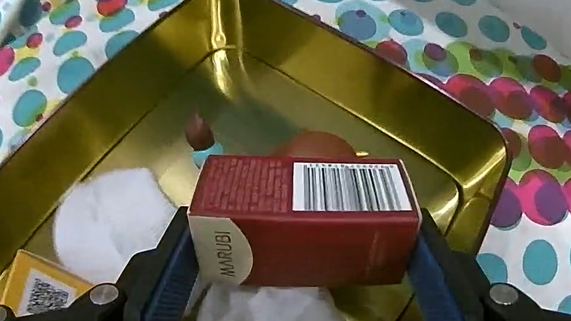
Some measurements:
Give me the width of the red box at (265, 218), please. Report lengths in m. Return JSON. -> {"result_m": 0.037}
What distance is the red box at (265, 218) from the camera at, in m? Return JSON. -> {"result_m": 0.097}
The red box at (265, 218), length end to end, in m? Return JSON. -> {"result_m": 0.061}
